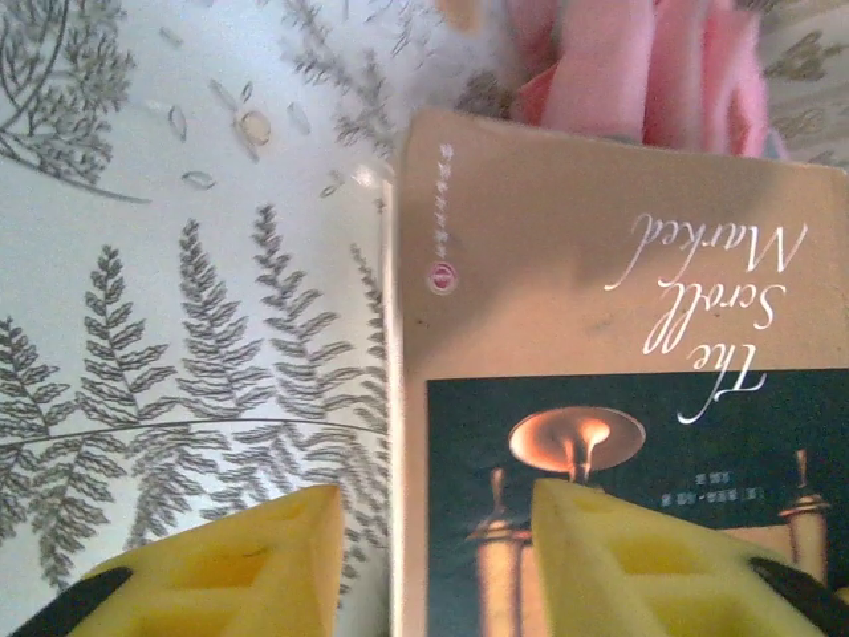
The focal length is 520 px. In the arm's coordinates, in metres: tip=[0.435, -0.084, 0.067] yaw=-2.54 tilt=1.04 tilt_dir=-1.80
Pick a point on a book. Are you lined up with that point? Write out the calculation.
Book: at (637, 266)
Going straight down, the gripper lands at: (281, 485)
Error right in the picture ≈ 0.063 m
Error up in the picture ≈ 0.055 m
Picture right, in the arm's axes = (cos(yaw), sin(yaw)) = (cos(-2.54), sin(-2.54)) = (-0.824, -0.566)
Picture up, in the arm's axes = (-sin(yaw), cos(yaw)) = (0.566, -0.824)
Move = error right × picture right + error up × picture up = 0.063 × (-0.824, -0.566) + 0.055 × (0.566, -0.824) = (-0.021, -0.081) m
New position = tip + move = (0.435, -0.084) + (-0.021, -0.081) = (0.414, -0.165) m
Distance to move = √((-0.021)² + (-0.081)²) = 0.084 m
Lined up (within 0.02 m)? 0.084 ≥ 0.02, so no
